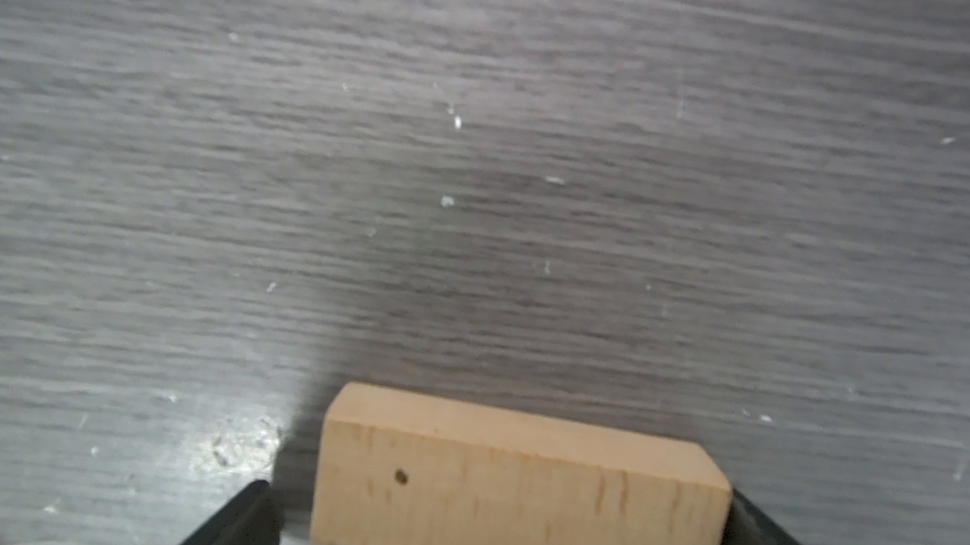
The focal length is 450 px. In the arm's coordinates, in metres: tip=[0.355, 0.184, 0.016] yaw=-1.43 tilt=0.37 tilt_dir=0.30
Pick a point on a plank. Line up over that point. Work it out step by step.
Plank: at (524, 513)
Going straight down, the gripper lands at: (490, 506)
Error right in the image: about 0.007 m
Error up in the image: about 0.007 m
Image right, in the arm's axes = (cos(yaw), sin(yaw)) = (cos(-1.43), sin(-1.43)) = (0.140, -0.990)
Image up, in the arm's axes = (-sin(yaw), cos(yaw)) = (0.990, 0.140)
Move = error right * image right + error up * image up = 0.007 * (0.140, -0.990) + 0.007 * (0.990, 0.140) = (0.008, -0.006) m
Target = tip + move = (0.355, 0.184) + (0.008, -0.006) = (0.363, 0.178) m
Distance to move = sqrt(0.008^2 + (-0.006)^2) = 0.010 m
Lined up before the move (within 0.02 m)? 0.010 < 0.02, so yes
